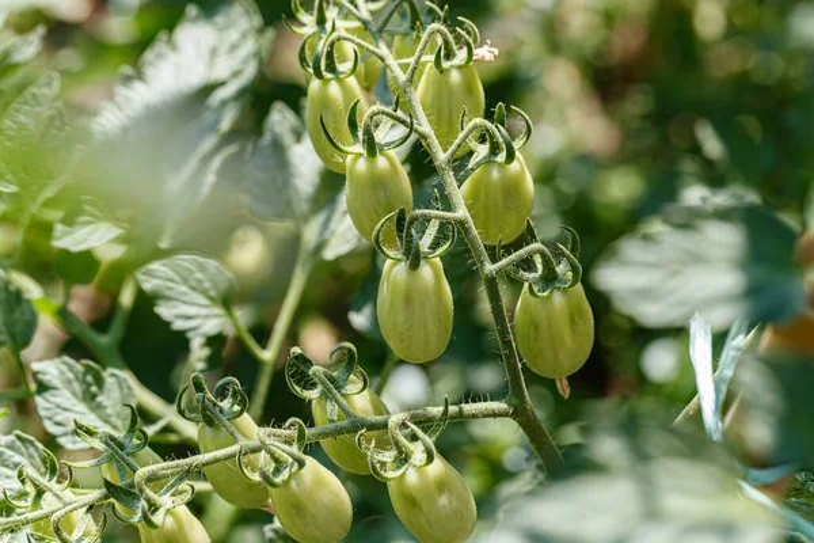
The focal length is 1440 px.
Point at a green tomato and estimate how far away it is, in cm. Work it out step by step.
Pixel: (415, 310)
Edges: (406, 262), (421, 363)
Apparent span = sqrt((421 - 406)^2 + (363 - 262)^2) = 102 px
Actual span ≈ 3.2 cm
Depth = focal length * actual span / apparent span = 1440 * 3.2 / 102 = 45.2 cm
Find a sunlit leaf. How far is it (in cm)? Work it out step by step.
Pixel: (80, 398)
Edges: (37, 388), (133, 405)
Apparent span = sqrt((133 - 37)^2 + (405 - 388)^2) = 97 px
Actual span ≈ 3.7 cm
Depth = focal length * actual span / apparent span = 1440 * 3.7 / 97 = 54.9 cm
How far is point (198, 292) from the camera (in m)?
0.589
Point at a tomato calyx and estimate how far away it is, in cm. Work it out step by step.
Pixel: (371, 130)
Edges: (326, 137), (414, 124)
Apparent span = sqrt((414 - 326)^2 + (137 - 124)^2) = 89 px
Actual span ≈ 2.8 cm
Depth = focal length * actual span / apparent span = 1440 * 2.8 / 89 = 45.3 cm
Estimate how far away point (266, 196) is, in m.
0.629
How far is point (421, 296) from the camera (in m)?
0.445
